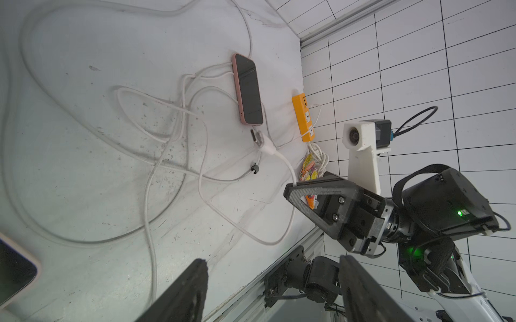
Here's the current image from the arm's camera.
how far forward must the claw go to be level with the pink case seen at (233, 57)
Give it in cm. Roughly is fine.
Close to 39 cm.
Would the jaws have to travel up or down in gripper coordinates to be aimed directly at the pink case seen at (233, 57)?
You'd move up.
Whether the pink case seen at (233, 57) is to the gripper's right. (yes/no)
no
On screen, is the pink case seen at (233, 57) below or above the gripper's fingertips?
The pink case seen at (233, 57) appears above the gripper's fingertips in the shot.
